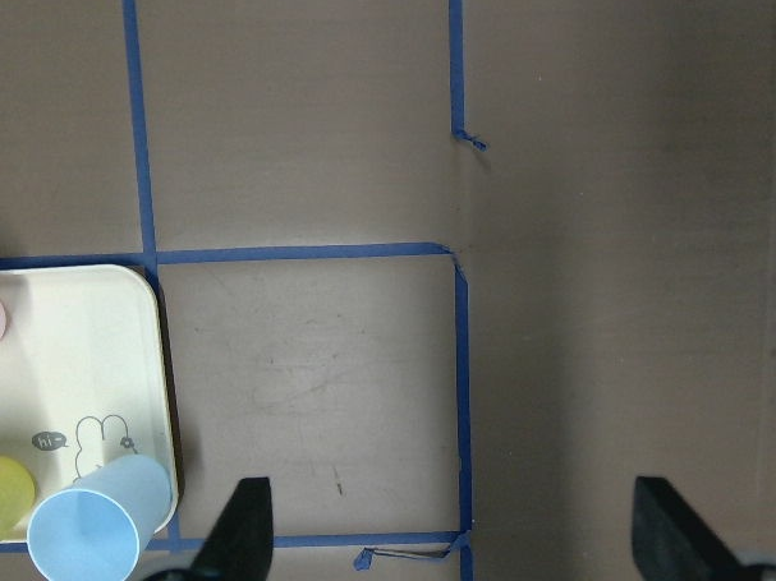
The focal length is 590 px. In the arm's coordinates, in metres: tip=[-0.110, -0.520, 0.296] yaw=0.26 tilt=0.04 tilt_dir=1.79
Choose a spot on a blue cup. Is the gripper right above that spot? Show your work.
Blue cup: pixel (92, 529)
Where the gripper would land: (430, 320)
Gap right in the picture: about -0.262 m
Gap up in the picture: about -0.153 m
Picture right, in the arm's axes = (cos(yaw), sin(yaw)) = (cos(0.26), sin(0.26)) = (0.966, 0.257)
Picture up, in the arm's axes = (-sin(yaw), cos(yaw)) = (-0.257, 0.966)
Move = gap right * picture right + gap up * picture up = -0.262 * (0.966, 0.257) + (-0.153) * (-0.257, 0.966) = (-0.214, -0.215) m
New position = tip + move = (-0.110, -0.520) + (-0.214, -0.215) = (-0.324, -0.735) m
Length of the move = sqrt((-0.214)^2 + (-0.215)^2) = 0.303 m
Lined up (within 0.02 m)? 0.303 >= 0.02, so no
